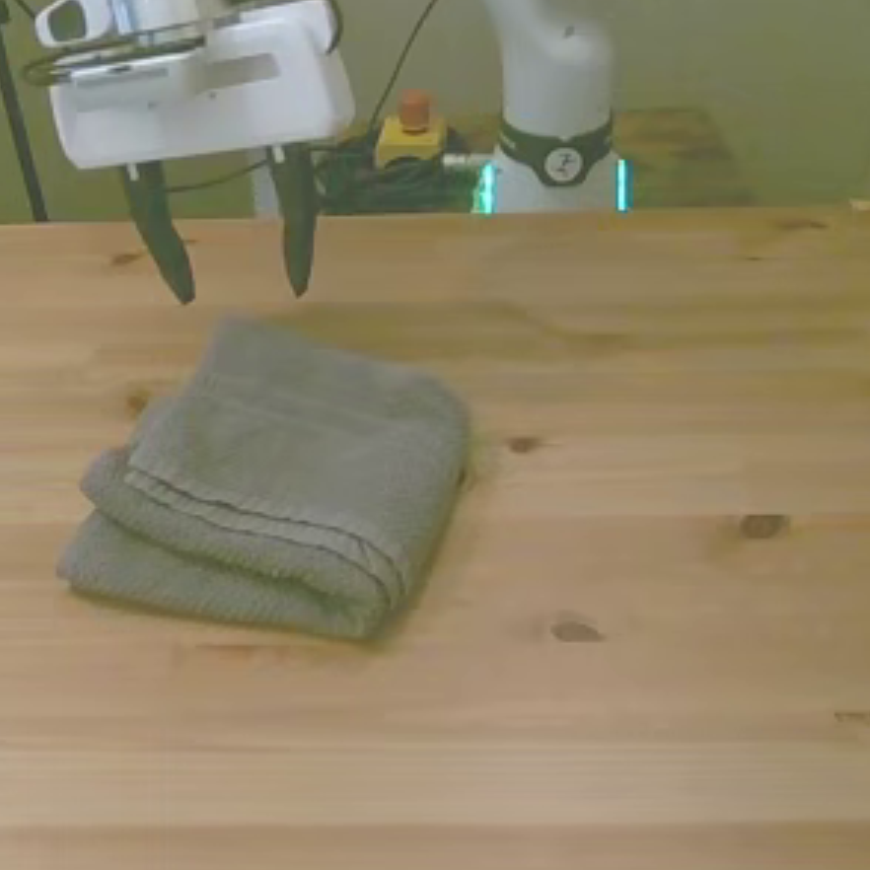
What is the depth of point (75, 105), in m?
0.747
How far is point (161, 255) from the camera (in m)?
0.773
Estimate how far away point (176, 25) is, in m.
0.678
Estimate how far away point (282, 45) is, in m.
0.679
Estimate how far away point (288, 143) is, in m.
0.708
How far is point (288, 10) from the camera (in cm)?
67.8
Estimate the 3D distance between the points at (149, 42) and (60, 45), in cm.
6.5
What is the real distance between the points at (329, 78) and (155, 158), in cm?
14.4
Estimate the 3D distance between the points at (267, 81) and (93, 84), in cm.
12.6
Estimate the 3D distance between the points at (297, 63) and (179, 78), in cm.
8.3
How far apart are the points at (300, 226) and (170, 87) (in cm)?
11.7
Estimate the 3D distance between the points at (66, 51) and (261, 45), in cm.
13.2
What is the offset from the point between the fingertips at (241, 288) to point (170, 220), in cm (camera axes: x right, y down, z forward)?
-4.7, -4.5, -0.2
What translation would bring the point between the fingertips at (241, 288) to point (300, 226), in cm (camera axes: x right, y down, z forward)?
4.2, -3.9, -3.5
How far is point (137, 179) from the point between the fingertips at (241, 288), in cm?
9.7
